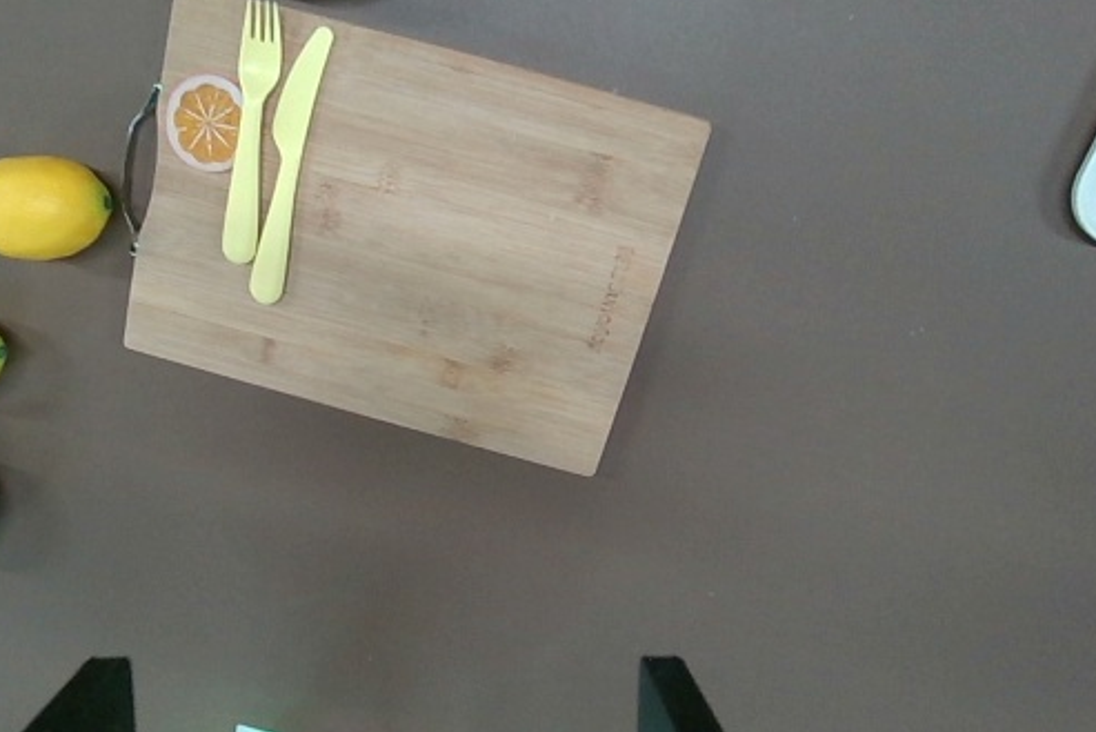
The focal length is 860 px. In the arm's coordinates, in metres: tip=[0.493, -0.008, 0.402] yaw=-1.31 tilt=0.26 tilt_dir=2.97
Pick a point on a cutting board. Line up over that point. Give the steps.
Cutting board: at (492, 208)
Going straight down, the gripper lands at: (495, 248)
Offset right in the picture ≈ -0.002 m
Offset up in the picture ≈ 0.025 m
Picture right, in the arm's axes = (cos(yaw), sin(yaw)) = (cos(-1.31), sin(-1.31)) = (0.258, -0.966)
Picture up, in the arm's axes = (-sin(yaw), cos(yaw)) = (0.966, 0.258)
Move = offset right × picture right + offset up × picture up = -0.002 × (0.258, -0.966) + 0.025 × (0.966, 0.258) = (0.024, 0.008) m
New position = tip + move = (0.493, -0.008) + (0.024, 0.008) = (0.517, 0.000) m
Length of the move = √(0.024² + 0.008²) = 0.025 m
Lined up to begin with (within 0.02 m)? 0.025 ≥ 0.02, so no
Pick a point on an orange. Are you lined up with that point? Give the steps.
Orange: at (205, 105)
Going straight down, the gripper lands at: (495, 248)
Offset right in the picture ≈ -0.177 m
Offset up in the picture ≈ 0.089 m
Picture right, in the arm's axes = (cos(yaw), sin(yaw)) = (cos(-1.31), sin(-1.31)) = (0.258, -0.966)
Picture up, in the arm's axes = (-sin(yaw), cos(yaw)) = (0.966, 0.258)
Move = offset right × picture right + offset up × picture up = -0.177 × (0.258, -0.966) + 0.089 × (0.966, 0.258) = (0.040, 0.194) m
New position = tip + move = (0.493, -0.008) + (0.040, 0.194) = (0.533, 0.186) m
Length of the move = √(0.040² + 0.194²) = 0.198 m
Lined up (within 0.02 m)? 0.198 ≥ 0.02, so no
